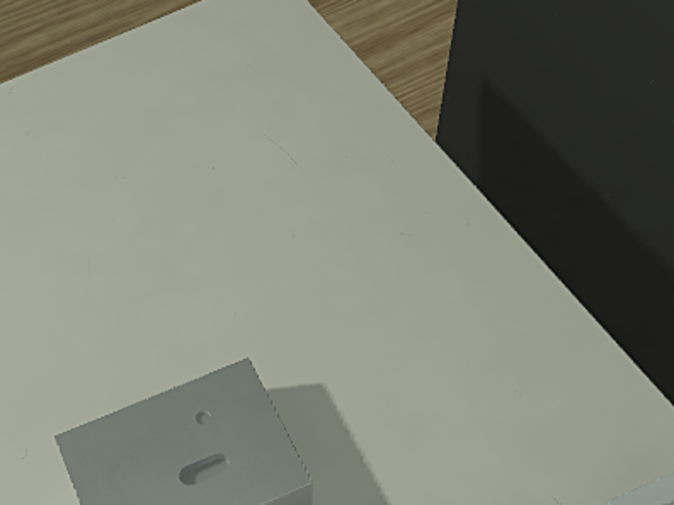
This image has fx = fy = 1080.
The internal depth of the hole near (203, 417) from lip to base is 0.3 cm.
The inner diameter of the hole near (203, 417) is 0.9 cm.
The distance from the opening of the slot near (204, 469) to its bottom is 0.8 cm.
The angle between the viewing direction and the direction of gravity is 35°.
